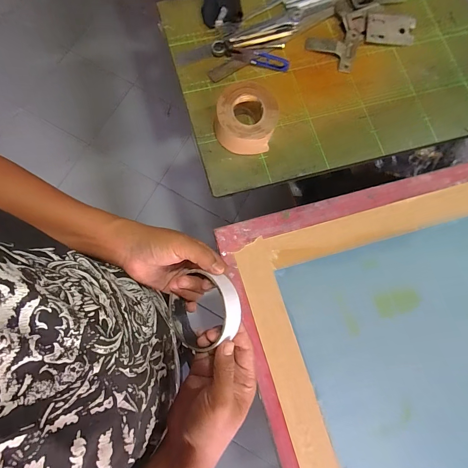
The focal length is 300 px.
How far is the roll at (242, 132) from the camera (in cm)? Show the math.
Edges: (246, 81), (246, 155)
Physical span ≈ 12.1 cm
Apparent span = 155 - 81 = 74 px
Distance = focal length * physical span / apparent span = 300 * 12.1 / 74 = 49.1 cm
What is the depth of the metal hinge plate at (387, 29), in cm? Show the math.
Edges: (366, 23), (415, 26)
Physical span ≈ 9.2 cm
Apparent span = sqrt((415 - 366)^2 + (26 - 23)^2) = 49 px
Distance = focal length * physical span / apparent span = 300 * 9.2 / 49 = 56.3 cm
